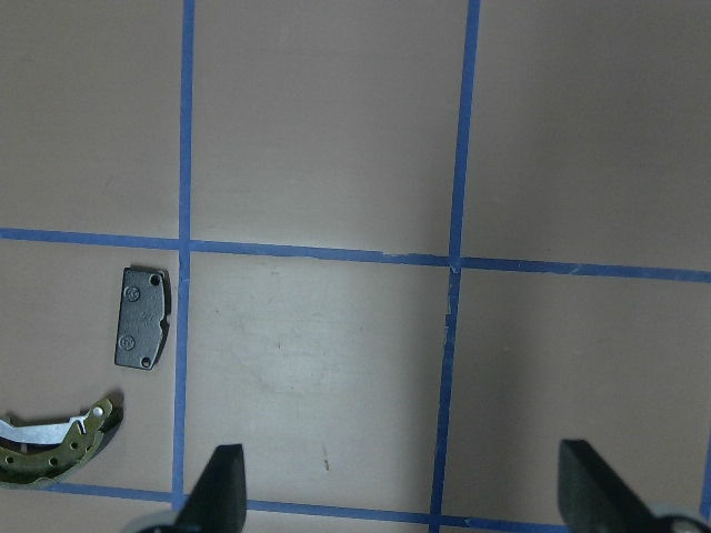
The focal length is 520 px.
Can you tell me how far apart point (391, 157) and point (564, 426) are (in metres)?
0.285

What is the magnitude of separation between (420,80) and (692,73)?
0.739 feet

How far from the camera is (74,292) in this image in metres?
0.469

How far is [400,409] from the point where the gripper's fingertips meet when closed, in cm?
31.4

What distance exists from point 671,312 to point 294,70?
0.386 meters

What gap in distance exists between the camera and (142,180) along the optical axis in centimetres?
45.6

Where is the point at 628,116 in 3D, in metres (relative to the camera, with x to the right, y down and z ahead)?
(0.226, -0.128, 0.431)

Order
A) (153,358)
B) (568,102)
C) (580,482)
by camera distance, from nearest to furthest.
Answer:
(580,482) → (568,102) → (153,358)

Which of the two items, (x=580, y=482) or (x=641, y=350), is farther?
(x=641, y=350)

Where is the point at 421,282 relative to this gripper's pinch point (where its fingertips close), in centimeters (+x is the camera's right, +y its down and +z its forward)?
(4.3, -4.5, 29.3)

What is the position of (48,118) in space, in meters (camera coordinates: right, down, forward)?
(-0.274, -0.133, 0.454)

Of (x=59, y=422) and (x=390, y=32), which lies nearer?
(x=390, y=32)

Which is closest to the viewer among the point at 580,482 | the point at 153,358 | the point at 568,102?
the point at 580,482

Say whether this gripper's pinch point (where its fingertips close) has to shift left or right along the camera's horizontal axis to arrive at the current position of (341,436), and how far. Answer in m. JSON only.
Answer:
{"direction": "left", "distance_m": 0.028}

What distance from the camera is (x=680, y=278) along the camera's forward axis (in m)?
0.442

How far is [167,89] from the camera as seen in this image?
1.466ft

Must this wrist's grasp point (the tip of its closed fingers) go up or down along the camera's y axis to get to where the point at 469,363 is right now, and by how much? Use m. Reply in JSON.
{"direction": "down", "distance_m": 0.027}

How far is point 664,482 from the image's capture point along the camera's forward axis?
46.1 centimetres

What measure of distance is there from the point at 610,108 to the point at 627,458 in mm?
307

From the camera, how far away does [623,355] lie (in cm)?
45.1

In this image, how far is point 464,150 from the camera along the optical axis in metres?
0.440

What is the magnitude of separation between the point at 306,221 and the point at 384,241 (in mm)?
71

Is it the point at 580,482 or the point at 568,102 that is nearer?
the point at 580,482

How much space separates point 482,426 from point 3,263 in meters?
0.460

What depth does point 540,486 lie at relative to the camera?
0.467 metres

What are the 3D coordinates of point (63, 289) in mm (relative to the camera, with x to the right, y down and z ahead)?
(-268, 19, 469)

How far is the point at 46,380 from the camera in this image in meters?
0.479
